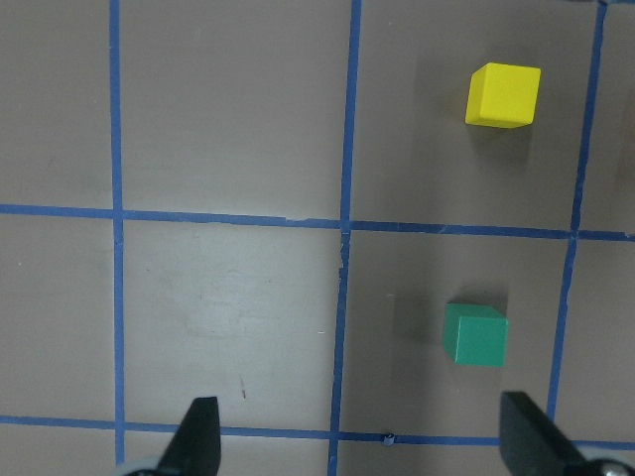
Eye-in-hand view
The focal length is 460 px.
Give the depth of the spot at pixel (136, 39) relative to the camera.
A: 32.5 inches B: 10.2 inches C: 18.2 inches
C
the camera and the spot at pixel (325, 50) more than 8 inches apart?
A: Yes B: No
A
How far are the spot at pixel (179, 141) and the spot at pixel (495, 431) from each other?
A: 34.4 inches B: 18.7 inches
B
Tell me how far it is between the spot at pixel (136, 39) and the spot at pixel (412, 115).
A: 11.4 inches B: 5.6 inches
A
